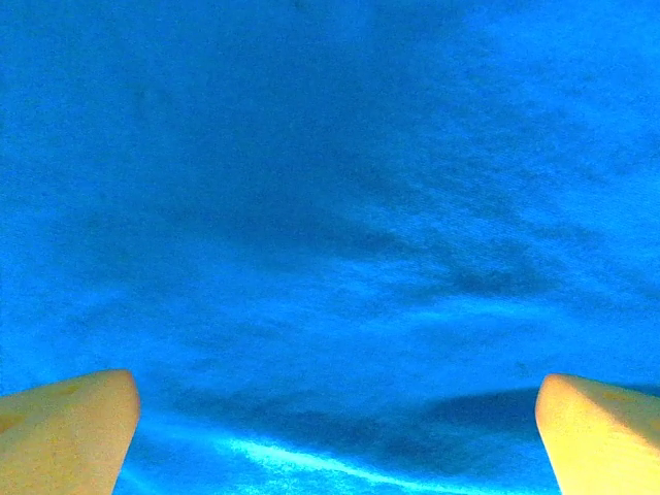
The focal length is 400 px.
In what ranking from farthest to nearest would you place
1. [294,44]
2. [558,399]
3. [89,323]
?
[89,323], [294,44], [558,399]

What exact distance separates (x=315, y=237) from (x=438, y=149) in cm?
4.2

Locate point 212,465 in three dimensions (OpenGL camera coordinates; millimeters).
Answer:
(-40, -76, -137)

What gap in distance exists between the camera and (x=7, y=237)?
0.12 m

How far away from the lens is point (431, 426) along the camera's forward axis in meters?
0.13

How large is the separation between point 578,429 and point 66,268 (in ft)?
0.47

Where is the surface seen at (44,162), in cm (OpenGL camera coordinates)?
(-8.4, 2.5, -11.8)

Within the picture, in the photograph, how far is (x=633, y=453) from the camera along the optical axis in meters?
0.07

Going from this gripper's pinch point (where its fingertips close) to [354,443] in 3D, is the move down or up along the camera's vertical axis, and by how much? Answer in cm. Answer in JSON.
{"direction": "down", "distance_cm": 3.1}

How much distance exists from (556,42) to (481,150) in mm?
32

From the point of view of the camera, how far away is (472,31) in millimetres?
102

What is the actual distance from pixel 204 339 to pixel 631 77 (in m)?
0.14

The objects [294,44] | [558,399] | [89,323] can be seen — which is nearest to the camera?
[558,399]

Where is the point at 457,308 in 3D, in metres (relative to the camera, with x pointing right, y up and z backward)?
(0.038, -0.018, -0.119)

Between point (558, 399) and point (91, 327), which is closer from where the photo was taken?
point (558, 399)

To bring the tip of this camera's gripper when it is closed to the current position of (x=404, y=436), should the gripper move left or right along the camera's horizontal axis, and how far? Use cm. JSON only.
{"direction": "right", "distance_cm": 2.3}

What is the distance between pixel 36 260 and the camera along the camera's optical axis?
125 mm

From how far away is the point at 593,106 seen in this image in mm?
104

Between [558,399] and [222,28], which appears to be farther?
[222,28]

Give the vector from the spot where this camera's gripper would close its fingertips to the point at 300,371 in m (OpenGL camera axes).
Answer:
(-0.011, -0.005, -0.034)

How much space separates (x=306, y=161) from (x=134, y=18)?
0.06m

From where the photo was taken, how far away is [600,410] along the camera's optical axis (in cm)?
7.2

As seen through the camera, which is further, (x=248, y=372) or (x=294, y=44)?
(x=248, y=372)

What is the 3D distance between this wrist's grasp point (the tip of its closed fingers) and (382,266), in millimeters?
40

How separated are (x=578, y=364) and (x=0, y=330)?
18.4 centimetres

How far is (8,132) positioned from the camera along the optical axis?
4.58 inches

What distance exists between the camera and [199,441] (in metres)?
0.14
